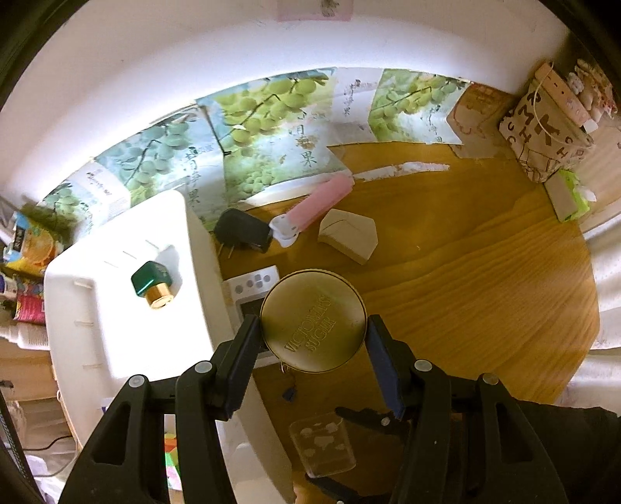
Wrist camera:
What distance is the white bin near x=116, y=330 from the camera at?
approx. 22.1 centimetres
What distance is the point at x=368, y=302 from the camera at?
approx. 23.9 centimetres
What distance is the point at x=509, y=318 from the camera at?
approx. 23.3 centimetres
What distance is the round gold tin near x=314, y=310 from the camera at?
approx. 10.9 centimetres
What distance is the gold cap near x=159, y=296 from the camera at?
approx. 20.8 centimetres
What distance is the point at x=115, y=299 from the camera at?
approx. 23.1 centimetres
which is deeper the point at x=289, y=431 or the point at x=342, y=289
the point at x=289, y=431
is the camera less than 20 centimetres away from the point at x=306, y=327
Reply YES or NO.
YES
